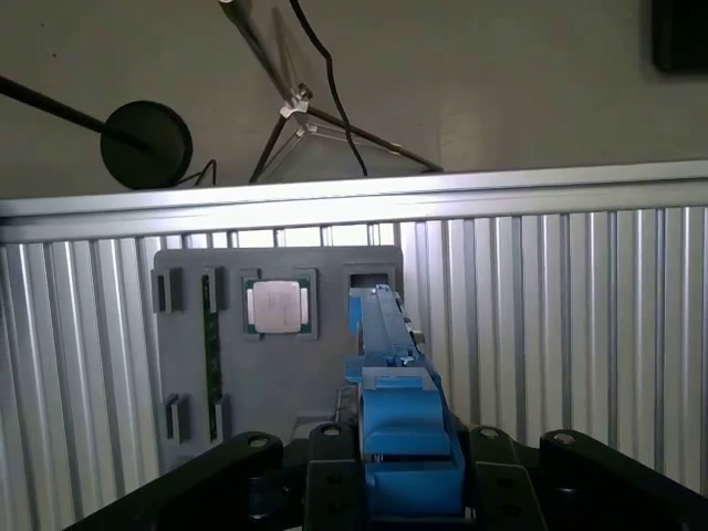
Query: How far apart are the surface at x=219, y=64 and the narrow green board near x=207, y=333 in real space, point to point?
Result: Approximately 40.4 in
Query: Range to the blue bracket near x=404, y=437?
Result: Approximately 3.7 in
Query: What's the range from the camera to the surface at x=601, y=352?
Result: Approximately 14.5 in
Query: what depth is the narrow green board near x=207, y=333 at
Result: Approximately 13.5 in
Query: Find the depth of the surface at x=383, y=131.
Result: Approximately 44.9 in
